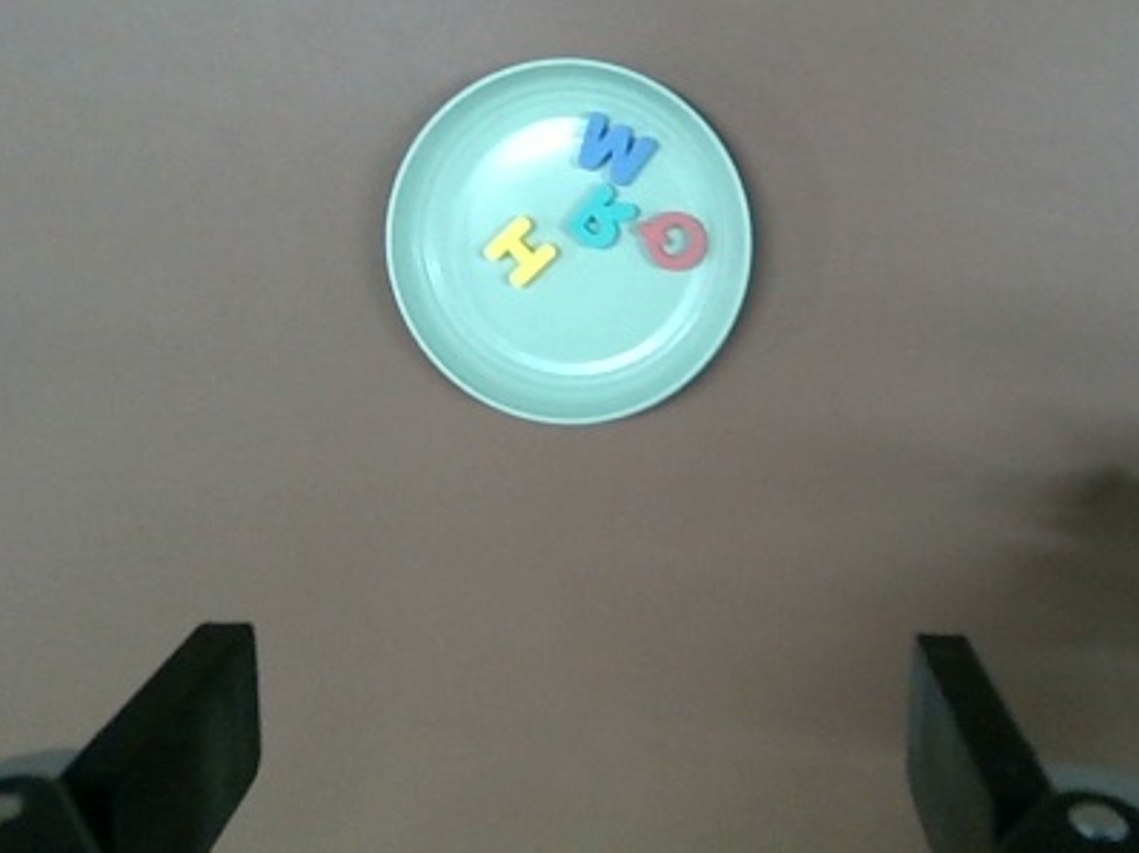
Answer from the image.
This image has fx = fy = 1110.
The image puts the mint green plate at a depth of 62.9 cm.
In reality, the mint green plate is 19.9 cm wide.
